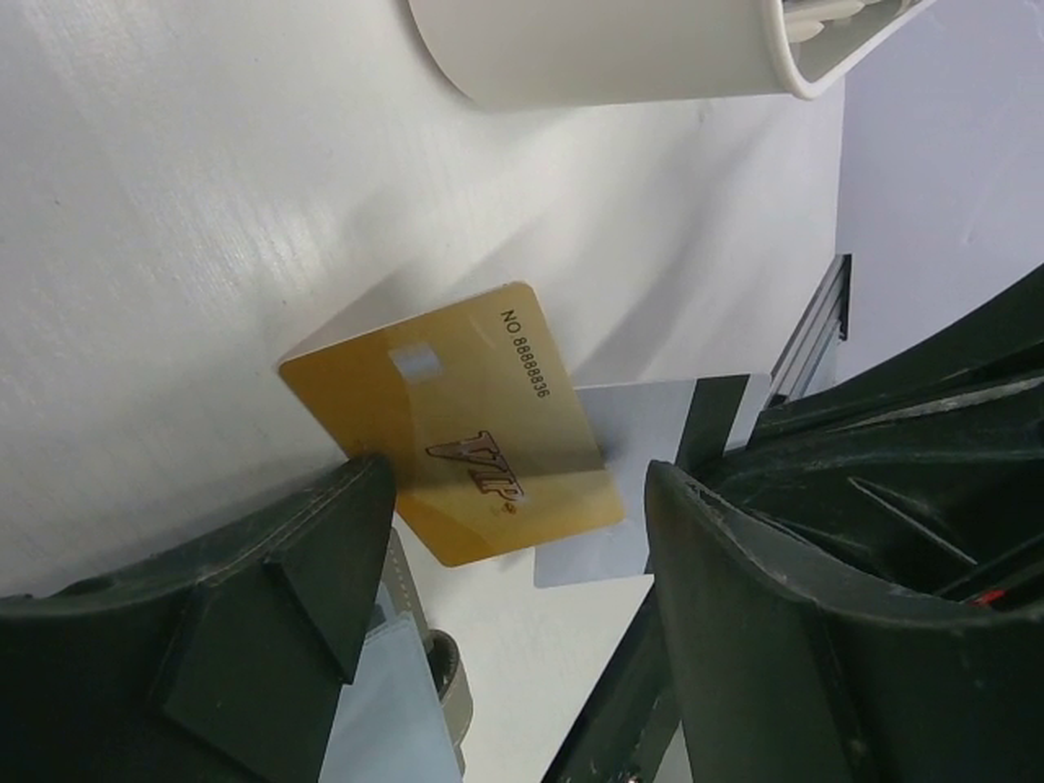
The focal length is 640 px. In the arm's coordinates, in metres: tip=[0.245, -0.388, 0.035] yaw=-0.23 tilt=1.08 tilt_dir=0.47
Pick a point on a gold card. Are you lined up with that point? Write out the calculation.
Gold card: at (465, 428)
Going straight down, the gripper lands at: (509, 467)
Offset right in the picture: about -0.010 m
Offset up in the picture: about 0.011 m
Picture right, in the arm's axes = (cos(yaw), sin(yaw)) = (cos(-0.23), sin(-0.23)) = (0.974, -0.228)
Picture up, in the arm's axes = (-sin(yaw), cos(yaw)) = (0.228, 0.974)
Move = offset right * picture right + offset up * picture up = -0.010 * (0.974, -0.228) + 0.011 * (0.228, 0.974) = (-0.007, 0.013) m
New position = tip + move = (0.245, -0.388) + (-0.007, 0.013) = (0.238, -0.375) m
Length of the move = sqrt((-0.007)^2 + 0.013^2) = 0.015 m
Lined up (within 0.02 m)? 0.015 < 0.02, so yes
